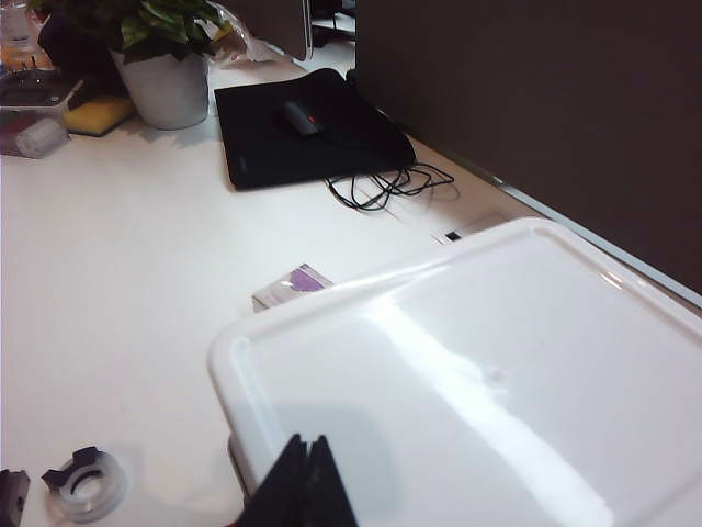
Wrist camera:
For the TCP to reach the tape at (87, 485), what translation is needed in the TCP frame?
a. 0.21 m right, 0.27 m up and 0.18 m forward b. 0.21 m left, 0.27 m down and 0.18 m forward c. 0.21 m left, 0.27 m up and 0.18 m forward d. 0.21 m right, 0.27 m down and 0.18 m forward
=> b
